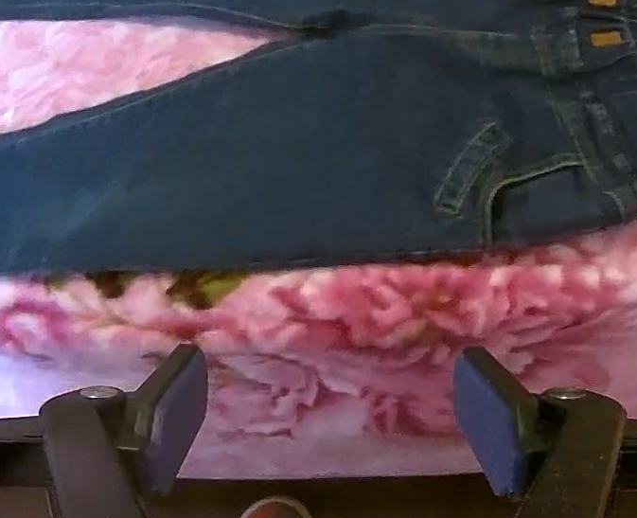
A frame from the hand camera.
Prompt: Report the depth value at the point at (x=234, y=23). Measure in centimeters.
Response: 70.7 centimeters, roughly.

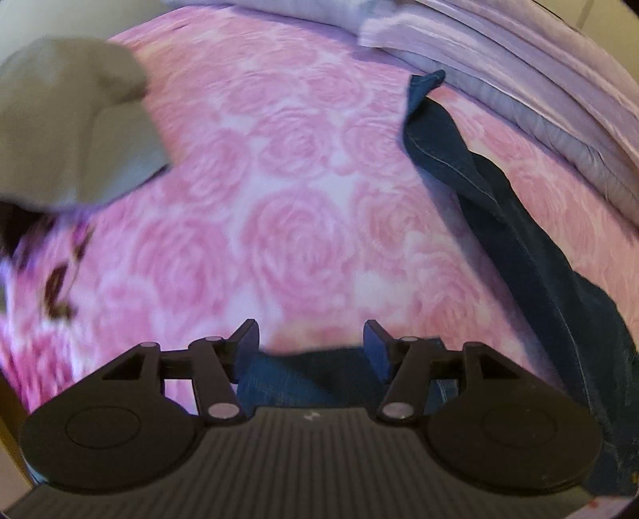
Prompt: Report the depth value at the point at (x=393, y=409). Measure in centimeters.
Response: 6.3 centimeters, roughly.

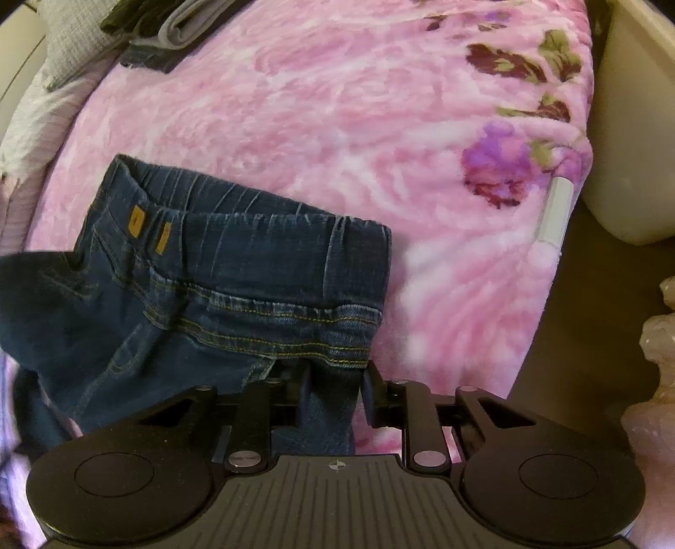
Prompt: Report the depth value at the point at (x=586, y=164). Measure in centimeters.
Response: 16.0 centimeters, roughly.

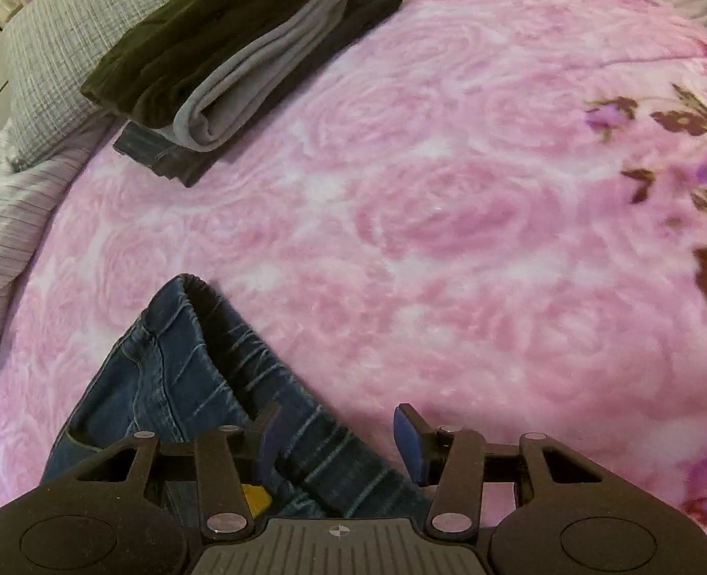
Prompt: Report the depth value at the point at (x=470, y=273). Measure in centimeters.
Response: 20.8 centimeters, roughly.

